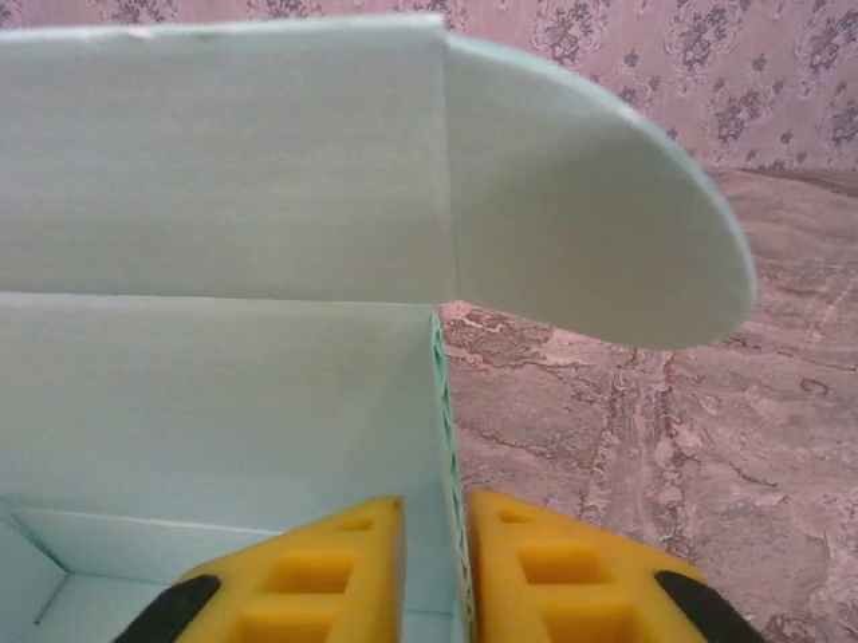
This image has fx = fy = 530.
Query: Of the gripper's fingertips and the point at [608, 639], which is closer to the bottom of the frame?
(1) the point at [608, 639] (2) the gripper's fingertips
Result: 1
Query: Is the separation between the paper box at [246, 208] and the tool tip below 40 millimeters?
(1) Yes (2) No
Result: 2
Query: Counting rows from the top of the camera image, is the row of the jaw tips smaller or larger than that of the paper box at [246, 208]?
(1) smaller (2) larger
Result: 2
